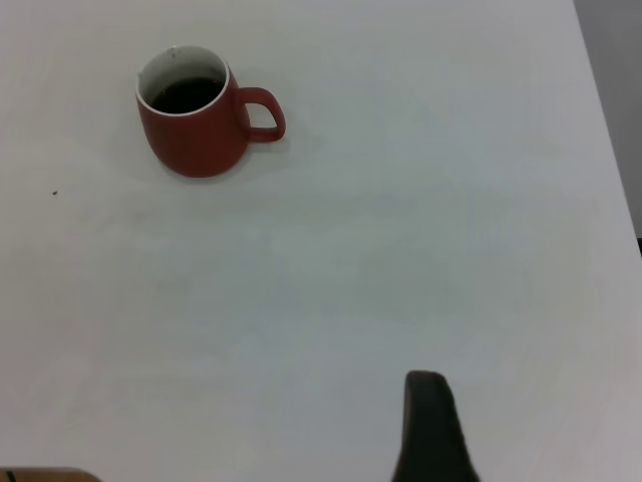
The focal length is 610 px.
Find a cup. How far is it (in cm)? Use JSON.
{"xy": [196, 126], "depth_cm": 52.5}
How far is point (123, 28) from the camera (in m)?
0.68
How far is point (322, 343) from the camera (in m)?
0.51
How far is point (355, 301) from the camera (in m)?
0.53
